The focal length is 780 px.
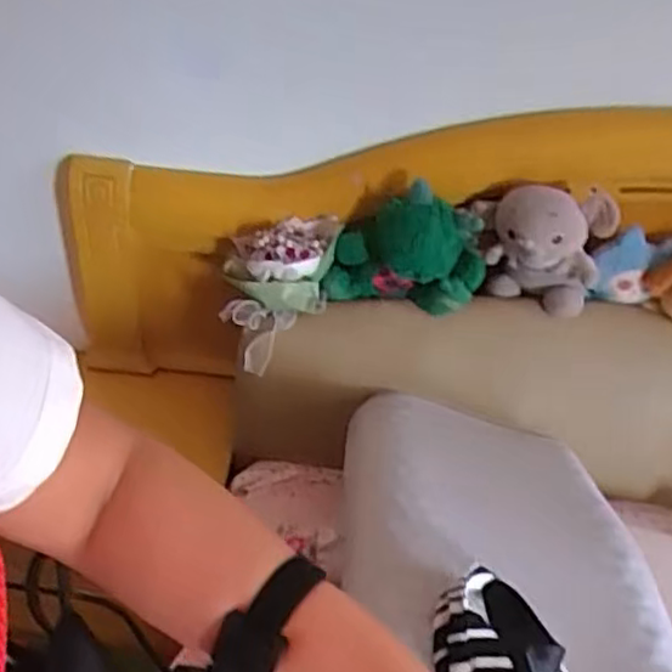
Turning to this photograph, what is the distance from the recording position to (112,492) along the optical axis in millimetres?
421

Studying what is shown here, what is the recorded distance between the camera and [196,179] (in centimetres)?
125.0

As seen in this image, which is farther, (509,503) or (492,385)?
(492,385)

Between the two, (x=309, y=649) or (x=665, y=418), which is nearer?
(x=309, y=649)

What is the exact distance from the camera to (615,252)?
1.228 m

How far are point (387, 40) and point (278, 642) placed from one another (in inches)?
23.25

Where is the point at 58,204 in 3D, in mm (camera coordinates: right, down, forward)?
(-472, -224, 1316)

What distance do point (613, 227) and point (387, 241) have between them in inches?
13.05

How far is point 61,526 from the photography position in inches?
16.29

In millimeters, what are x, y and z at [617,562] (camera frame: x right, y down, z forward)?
(341, 274, 945)

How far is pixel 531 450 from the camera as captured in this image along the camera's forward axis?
3.772 ft

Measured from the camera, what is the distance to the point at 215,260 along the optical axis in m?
1.286

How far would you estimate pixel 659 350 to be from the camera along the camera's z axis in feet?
4.238

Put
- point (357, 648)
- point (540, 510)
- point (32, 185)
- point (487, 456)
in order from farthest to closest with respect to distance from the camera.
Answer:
point (32, 185), point (487, 456), point (540, 510), point (357, 648)

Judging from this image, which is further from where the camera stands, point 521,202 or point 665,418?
point 665,418

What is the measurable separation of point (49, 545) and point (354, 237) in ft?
2.738

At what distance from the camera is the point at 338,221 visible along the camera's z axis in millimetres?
1212

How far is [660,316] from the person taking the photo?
4.108 feet

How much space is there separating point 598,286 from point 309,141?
0.502 m

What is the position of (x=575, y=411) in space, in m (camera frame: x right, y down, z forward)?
(0.435, 0.137, 1.422)

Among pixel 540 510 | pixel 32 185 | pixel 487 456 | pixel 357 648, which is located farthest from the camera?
pixel 32 185

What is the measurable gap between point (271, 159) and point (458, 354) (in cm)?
50.4

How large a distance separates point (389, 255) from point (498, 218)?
17.6 centimetres
